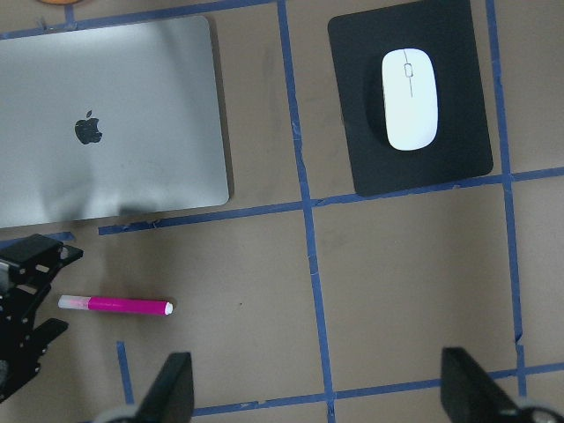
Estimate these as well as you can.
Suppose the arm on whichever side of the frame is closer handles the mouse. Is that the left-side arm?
no
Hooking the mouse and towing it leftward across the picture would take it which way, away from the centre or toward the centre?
toward the centre
